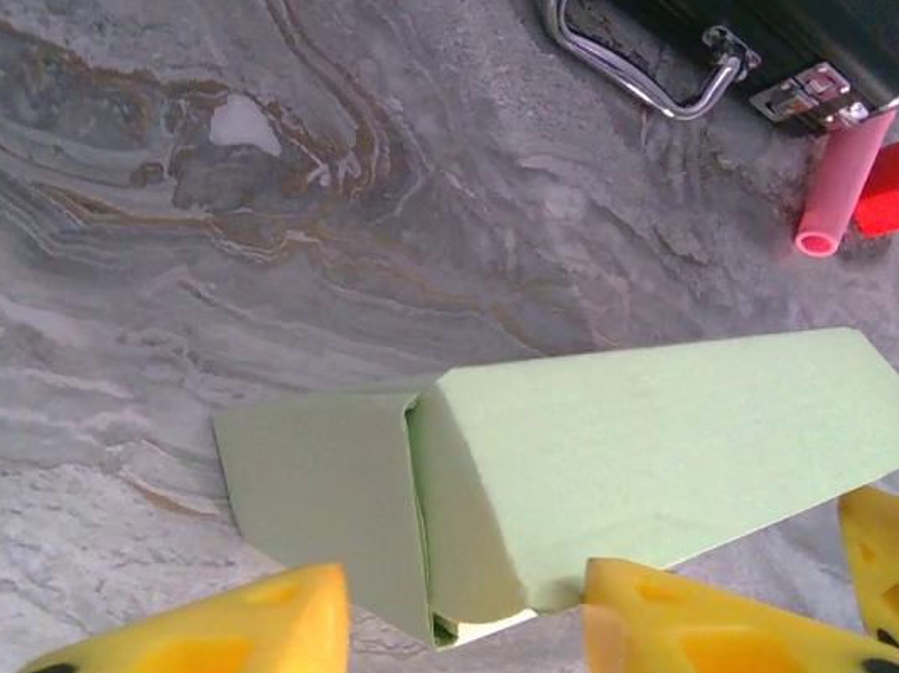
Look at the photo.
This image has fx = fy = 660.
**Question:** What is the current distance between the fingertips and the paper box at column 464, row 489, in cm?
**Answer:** About 1.6 cm from the paper box at column 464, row 489.

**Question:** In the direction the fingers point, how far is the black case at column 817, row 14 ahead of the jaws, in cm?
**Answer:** 26.2 cm along the approach axis.

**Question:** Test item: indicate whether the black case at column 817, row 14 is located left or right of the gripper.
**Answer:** Right.

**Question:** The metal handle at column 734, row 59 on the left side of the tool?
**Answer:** No

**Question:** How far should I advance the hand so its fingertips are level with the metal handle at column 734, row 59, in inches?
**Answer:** I'd say 10.5 in.

